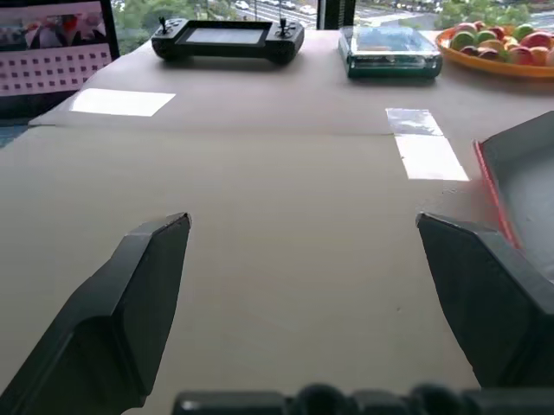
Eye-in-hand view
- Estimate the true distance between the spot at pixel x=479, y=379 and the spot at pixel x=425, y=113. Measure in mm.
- Straight line: 301 mm.
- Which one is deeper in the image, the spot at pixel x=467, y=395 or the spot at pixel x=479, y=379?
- That would be the spot at pixel x=479, y=379.
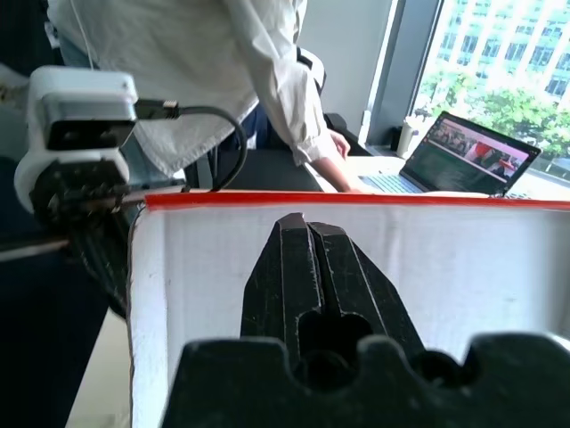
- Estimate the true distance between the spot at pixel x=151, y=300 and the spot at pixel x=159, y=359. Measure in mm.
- Straight line: 30 mm.
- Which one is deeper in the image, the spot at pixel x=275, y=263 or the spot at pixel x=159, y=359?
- That would be the spot at pixel x=159, y=359.
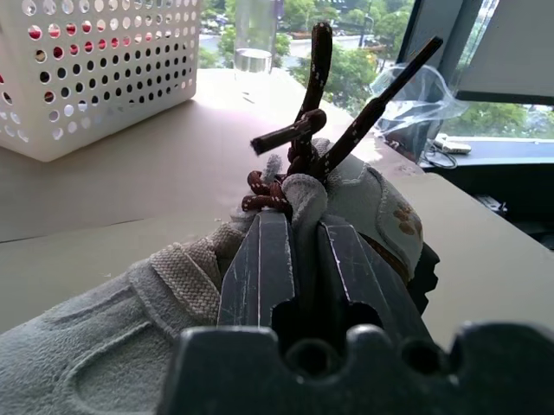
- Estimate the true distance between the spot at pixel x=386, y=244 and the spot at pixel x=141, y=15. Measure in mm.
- Straight line: 336 mm.
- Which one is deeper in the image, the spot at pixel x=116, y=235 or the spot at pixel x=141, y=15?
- That would be the spot at pixel x=141, y=15.
